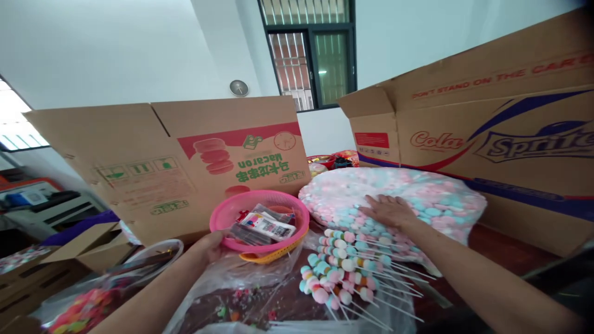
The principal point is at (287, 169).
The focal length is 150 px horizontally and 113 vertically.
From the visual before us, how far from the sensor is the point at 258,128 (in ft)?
1.87

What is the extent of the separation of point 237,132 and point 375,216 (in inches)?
22.18

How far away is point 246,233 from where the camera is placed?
431mm

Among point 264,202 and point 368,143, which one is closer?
point 264,202

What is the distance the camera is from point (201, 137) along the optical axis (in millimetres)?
492

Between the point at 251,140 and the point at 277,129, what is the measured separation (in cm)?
12.2

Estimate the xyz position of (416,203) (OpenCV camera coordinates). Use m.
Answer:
(0.356, 0.126, 0.408)

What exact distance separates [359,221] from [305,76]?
2523mm

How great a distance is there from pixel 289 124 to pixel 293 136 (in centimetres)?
6.9

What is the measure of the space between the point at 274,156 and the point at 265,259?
459mm

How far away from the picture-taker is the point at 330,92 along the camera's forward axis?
2149 millimetres

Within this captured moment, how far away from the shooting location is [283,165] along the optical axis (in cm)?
66.2

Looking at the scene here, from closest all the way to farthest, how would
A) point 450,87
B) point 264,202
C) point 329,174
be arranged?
1. point 450,87
2. point 264,202
3. point 329,174

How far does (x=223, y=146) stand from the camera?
20.79 inches

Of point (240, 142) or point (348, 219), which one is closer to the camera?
point (348, 219)

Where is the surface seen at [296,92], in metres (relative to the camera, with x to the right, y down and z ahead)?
(0.117, -1.469, 2.141)

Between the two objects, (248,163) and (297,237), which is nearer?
(297,237)

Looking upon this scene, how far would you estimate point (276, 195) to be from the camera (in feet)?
1.91

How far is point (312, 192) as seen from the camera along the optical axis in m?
0.60

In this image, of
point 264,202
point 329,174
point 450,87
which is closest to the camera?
point 450,87

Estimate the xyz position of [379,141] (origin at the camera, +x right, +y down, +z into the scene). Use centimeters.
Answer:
(43.2, -17.1, 69.8)

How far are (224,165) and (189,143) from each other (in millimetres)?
142

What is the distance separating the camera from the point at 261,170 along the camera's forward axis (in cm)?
62.7
